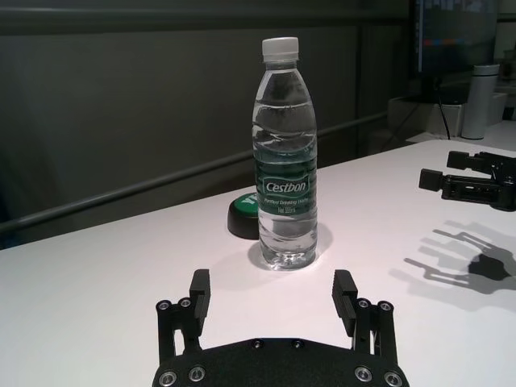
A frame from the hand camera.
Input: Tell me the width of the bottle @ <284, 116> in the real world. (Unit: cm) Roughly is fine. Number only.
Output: 6
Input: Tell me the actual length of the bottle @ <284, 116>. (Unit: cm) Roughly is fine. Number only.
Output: 22
